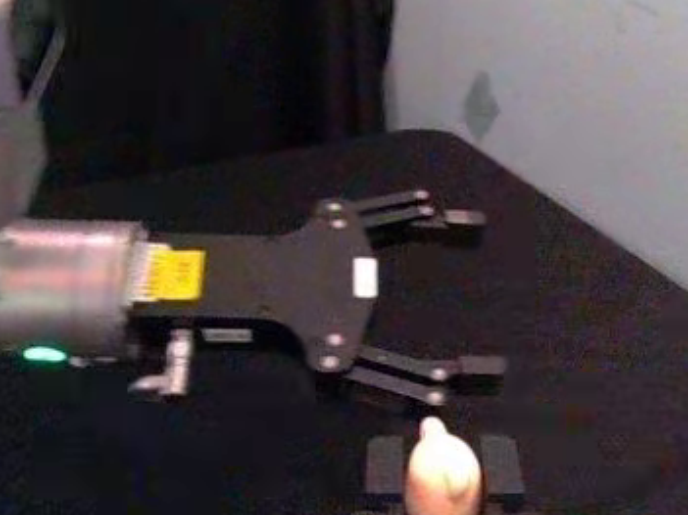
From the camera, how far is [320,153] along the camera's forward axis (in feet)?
2.592

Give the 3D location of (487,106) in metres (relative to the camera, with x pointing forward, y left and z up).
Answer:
(0.741, -0.140, 0.148)

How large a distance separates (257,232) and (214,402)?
228 millimetres

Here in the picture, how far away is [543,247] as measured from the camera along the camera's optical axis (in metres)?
0.593

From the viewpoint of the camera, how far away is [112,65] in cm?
84.9

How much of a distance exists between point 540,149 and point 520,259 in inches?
5.62

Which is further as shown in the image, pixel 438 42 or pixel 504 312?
pixel 438 42

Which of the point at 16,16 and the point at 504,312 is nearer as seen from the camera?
the point at 16,16

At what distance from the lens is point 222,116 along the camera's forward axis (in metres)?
0.919

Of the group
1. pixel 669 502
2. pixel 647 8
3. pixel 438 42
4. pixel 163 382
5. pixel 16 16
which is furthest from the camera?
pixel 438 42

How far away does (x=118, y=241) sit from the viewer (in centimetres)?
31.1

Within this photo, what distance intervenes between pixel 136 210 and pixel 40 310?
0.416 meters

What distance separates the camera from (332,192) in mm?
709

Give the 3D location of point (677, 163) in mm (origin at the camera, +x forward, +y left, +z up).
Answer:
(517, -232, 65)

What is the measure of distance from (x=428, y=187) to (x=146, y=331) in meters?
0.429

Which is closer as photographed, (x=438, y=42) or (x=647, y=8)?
(x=647, y=8)

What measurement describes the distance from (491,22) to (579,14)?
0.436 feet

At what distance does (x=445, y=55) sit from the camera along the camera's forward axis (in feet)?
2.607

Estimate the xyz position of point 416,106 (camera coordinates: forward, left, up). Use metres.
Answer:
(0.892, -0.085, 0.177)

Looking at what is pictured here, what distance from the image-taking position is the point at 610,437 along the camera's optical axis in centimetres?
41.2

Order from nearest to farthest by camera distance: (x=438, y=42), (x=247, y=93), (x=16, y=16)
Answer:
1. (x=16, y=16)
2. (x=438, y=42)
3. (x=247, y=93)

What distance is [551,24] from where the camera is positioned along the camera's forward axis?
610 millimetres

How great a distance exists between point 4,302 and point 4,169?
0.066 meters
